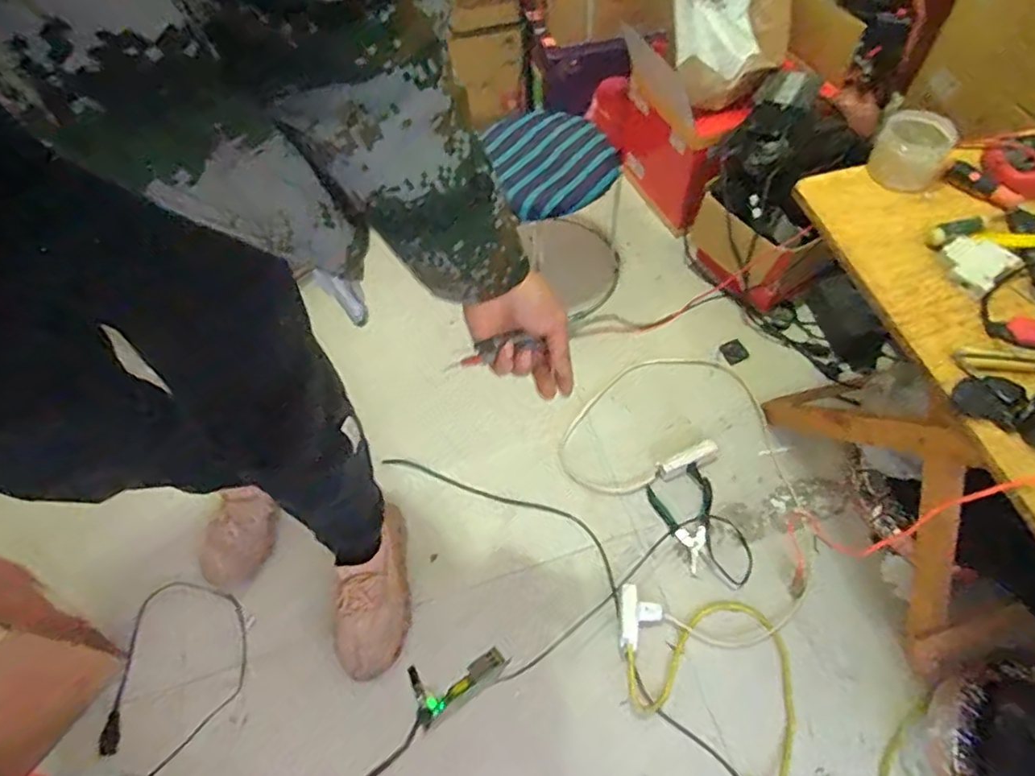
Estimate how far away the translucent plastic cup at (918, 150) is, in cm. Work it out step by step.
Endpoints: (928, 110), (894, 191)
True size ≈ 11.4 cm
Size in the image = √((928 − 894)² + (191 − 110)²) = 88 px
Focal length ≈ 600 px
Distance = focal length × true size ÷ size in the image = 600 × 11.4 ÷ 88 = 77.7 cm
